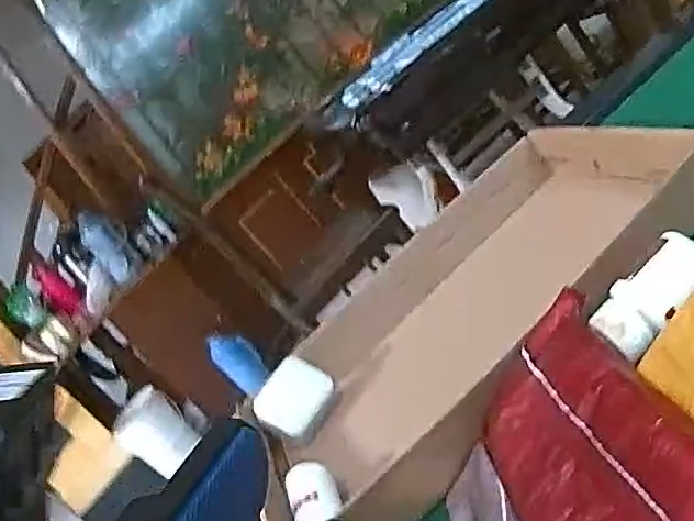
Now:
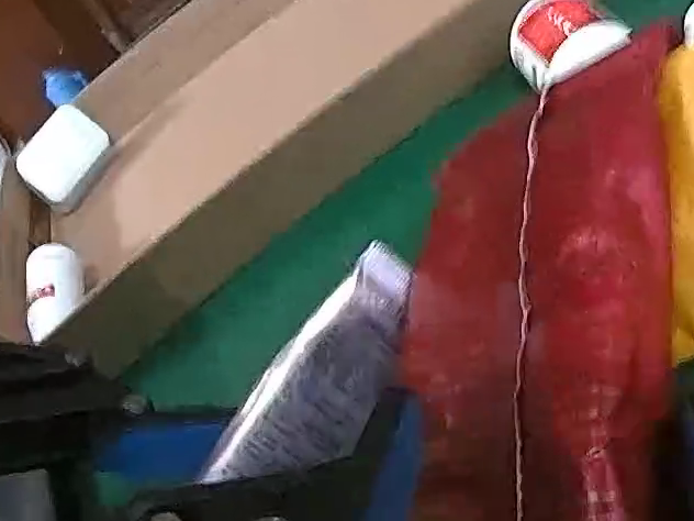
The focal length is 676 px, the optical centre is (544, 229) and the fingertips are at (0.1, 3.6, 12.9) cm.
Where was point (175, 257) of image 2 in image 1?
[422, 462]
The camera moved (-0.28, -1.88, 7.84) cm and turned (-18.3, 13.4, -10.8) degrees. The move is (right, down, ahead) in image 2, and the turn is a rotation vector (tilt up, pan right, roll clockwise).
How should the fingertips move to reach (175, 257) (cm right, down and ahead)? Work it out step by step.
Match in image 1: (422, 462)
Lens distortion: too large to triangulate
Depth ~ 19.9 cm
Right of the camera ~ -12.2 cm
Down from the camera ~ 0.9 cm
From the fingertips = (right, down, depth) - fingertips = (-12.2, 0.9, 19.9) - (0.1, 3.6, 12.9) = (-12.3, -2.7, 7.0) cm
Between the fingers? no
